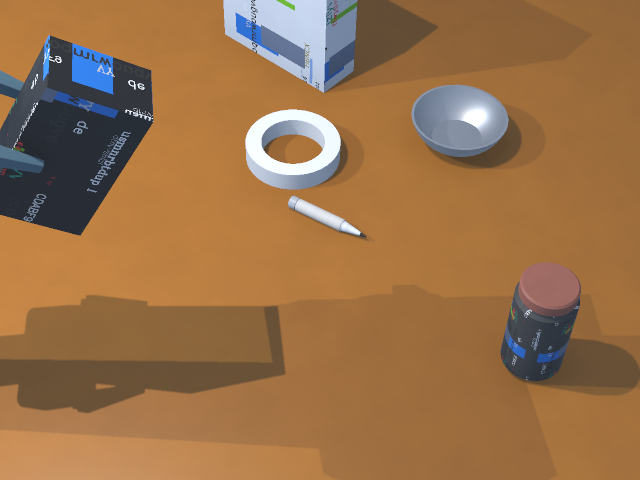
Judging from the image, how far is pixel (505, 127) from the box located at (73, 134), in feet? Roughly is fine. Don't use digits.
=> Two feet.
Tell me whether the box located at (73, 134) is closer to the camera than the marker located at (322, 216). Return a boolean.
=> True
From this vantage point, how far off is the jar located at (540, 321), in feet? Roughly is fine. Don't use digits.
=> Three feet.
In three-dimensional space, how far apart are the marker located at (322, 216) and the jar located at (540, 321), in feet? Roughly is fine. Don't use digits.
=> One foot.
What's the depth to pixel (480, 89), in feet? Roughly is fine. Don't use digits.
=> Five feet.
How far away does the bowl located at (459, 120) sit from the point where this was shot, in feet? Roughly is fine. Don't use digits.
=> Five feet.
